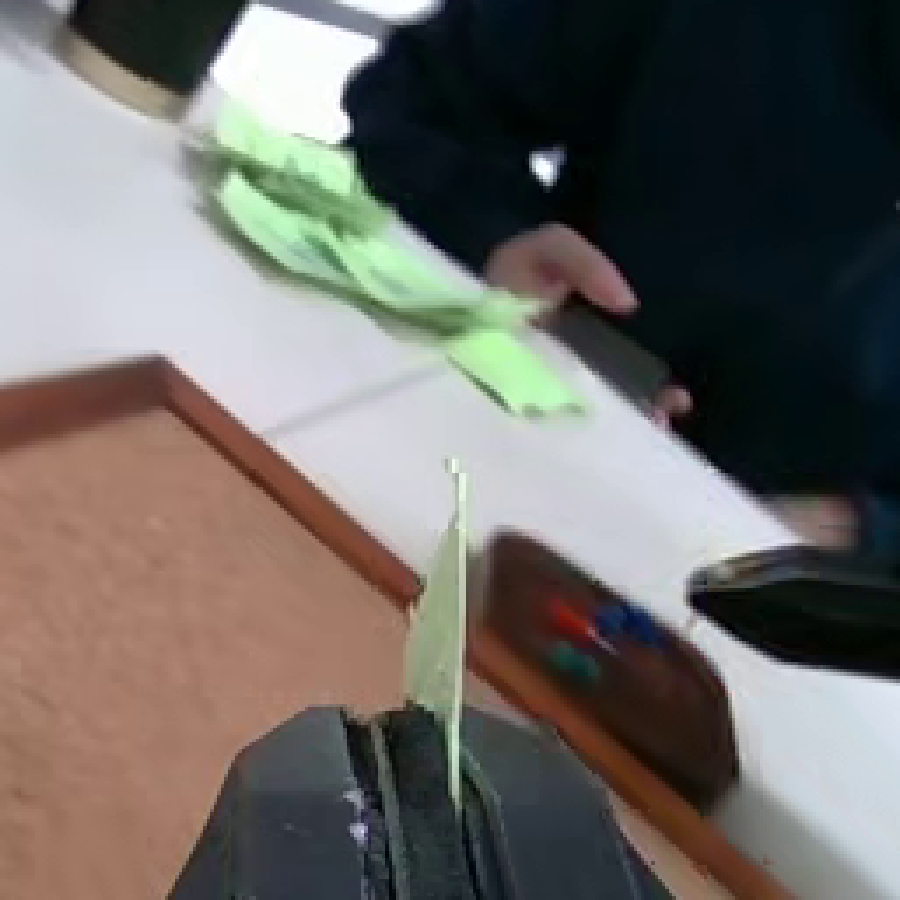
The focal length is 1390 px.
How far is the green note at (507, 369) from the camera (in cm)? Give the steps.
Actual size ≈ 5.8 cm
Edge pixels: (463, 334), (562, 413)
Apparent size = √((562 − 463)² + (413 − 334)²) = 127 px
Distance = focal length × actual size ÷ apparent size = 1390 × 5.8 ÷ 127 = 63.5 cm
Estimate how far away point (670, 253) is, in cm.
81.3
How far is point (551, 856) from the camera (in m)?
0.072
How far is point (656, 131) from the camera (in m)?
0.808
